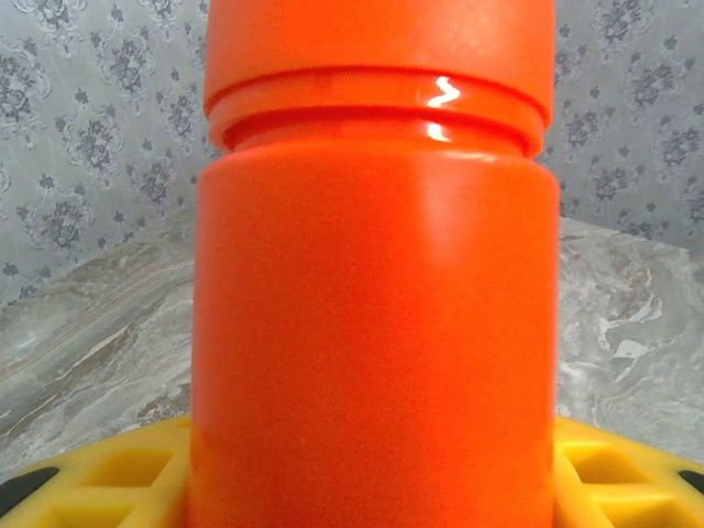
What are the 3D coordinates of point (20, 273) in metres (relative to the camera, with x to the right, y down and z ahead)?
(-0.317, 0.008, 0.401)

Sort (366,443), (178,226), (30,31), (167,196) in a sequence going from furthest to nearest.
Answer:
1. (167,196)
2. (178,226)
3. (30,31)
4. (366,443)

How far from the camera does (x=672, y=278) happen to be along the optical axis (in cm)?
46.8

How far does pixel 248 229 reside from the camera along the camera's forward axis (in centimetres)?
5.0

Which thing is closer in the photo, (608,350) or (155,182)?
(608,350)

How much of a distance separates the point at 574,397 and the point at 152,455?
33.8cm

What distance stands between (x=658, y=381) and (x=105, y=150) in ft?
1.827

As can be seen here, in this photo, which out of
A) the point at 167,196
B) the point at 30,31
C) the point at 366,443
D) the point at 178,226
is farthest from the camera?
the point at 167,196

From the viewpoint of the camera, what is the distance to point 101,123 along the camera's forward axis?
43.0 centimetres

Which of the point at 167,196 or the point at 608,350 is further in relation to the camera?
the point at 167,196

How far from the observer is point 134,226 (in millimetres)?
501

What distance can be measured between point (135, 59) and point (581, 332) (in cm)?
51.6

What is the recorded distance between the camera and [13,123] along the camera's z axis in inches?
14.25

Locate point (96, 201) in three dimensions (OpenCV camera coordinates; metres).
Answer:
(-0.274, -0.066, 0.449)

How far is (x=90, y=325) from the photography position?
36.3cm

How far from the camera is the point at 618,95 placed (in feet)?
1.748

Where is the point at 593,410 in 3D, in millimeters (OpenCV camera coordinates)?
(177, 110, 321)

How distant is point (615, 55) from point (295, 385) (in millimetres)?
624

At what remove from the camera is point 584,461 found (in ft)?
0.222

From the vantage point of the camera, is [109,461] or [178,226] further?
[178,226]

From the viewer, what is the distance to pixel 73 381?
1.036ft

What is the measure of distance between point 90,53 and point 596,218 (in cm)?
64.6

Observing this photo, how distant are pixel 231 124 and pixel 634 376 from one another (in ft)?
1.305
